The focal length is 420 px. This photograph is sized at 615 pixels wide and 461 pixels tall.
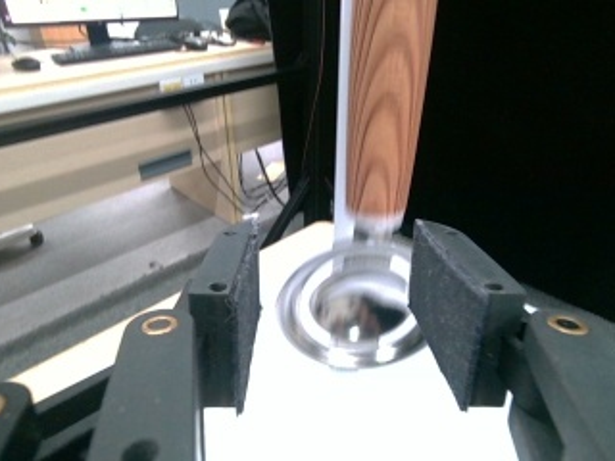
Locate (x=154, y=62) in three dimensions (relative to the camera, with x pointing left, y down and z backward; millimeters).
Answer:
(542, -597, -1456)

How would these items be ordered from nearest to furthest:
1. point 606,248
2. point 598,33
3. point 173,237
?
point 598,33 → point 606,248 → point 173,237

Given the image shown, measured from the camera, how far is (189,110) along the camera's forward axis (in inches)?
61.24

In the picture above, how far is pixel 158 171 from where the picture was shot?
1573 millimetres

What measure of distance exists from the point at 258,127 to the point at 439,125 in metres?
0.850

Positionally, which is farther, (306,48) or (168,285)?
(168,285)

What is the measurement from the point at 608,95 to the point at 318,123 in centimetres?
72.6

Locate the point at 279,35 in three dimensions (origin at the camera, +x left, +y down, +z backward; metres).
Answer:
(0.088, -0.613, -1.304)

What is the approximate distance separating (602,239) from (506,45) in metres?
0.528

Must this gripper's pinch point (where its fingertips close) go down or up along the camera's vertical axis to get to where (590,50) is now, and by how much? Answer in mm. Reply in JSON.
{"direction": "up", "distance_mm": 392}

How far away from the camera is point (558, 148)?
1026mm

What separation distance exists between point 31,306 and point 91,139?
2.189ft

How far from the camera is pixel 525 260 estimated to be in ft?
3.910

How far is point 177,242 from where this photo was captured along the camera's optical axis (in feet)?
6.003

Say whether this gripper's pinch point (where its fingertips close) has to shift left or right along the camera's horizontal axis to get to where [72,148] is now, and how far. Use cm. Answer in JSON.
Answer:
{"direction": "left", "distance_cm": 77.6}

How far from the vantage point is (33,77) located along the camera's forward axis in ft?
4.076

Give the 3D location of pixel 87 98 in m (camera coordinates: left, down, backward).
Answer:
(0.679, -0.407, -1.257)

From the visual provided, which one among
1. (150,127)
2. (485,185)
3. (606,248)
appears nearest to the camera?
(606,248)

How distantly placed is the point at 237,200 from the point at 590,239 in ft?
4.342

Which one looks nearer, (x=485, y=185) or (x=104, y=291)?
(x=485, y=185)

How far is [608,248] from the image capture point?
1041 mm

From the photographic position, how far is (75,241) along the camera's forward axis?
1847mm

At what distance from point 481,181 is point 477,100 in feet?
0.733

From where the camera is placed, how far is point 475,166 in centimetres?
118.7

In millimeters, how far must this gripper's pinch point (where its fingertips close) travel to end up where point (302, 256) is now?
533

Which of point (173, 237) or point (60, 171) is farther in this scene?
point (173, 237)

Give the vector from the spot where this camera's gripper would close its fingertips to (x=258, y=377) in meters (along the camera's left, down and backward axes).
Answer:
(0.057, 0.147, -0.323)
